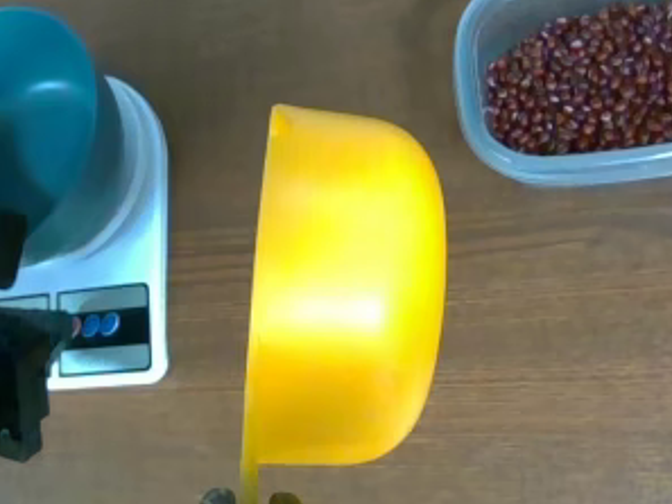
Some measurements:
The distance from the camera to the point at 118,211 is 46.1 centimeters.
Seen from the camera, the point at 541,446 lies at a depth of 39.7 centimeters.
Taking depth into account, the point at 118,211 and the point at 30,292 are 8.7 centimeters apart.
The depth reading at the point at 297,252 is 9.9 centimeters.
